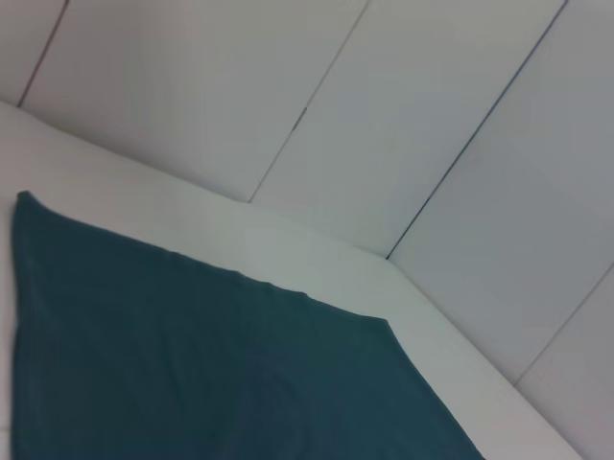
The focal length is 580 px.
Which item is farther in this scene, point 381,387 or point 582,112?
point 582,112

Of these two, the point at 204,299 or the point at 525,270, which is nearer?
the point at 204,299

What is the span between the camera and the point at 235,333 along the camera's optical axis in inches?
23.72

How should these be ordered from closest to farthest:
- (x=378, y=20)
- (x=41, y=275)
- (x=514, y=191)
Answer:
1. (x=41, y=275)
2. (x=378, y=20)
3. (x=514, y=191)

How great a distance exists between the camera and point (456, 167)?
1230 mm

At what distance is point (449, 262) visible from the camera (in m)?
1.18

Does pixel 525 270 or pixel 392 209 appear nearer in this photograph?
pixel 525 270

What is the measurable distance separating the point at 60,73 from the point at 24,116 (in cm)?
7.8

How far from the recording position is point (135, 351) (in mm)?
482

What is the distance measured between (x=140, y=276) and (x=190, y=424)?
0.20m

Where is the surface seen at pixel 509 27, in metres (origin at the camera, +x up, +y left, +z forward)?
(0.387, -0.390, 1.103)

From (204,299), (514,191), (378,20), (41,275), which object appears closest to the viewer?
(41,275)

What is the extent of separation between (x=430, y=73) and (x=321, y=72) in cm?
22.6

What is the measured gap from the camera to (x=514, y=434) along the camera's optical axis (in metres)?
0.81

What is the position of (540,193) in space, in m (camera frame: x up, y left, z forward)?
(0.075, -0.437, 1.073)

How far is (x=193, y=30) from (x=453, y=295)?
2.254 feet

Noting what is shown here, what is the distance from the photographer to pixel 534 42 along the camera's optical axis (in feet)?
3.78

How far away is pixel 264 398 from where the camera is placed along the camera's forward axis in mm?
528

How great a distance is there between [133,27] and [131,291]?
1.440ft

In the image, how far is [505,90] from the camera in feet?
3.88

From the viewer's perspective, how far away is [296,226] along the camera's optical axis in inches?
43.41

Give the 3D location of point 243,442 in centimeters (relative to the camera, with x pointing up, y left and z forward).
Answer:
(-16.3, 4.5, 45.8)

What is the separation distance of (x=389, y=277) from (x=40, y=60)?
0.72 metres
